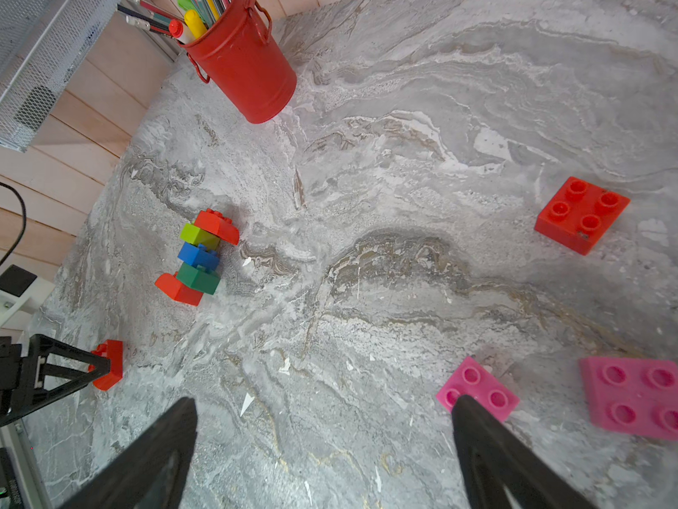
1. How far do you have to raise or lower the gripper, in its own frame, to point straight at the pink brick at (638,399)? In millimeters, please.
33 down
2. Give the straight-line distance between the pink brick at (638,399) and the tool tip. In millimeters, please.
157
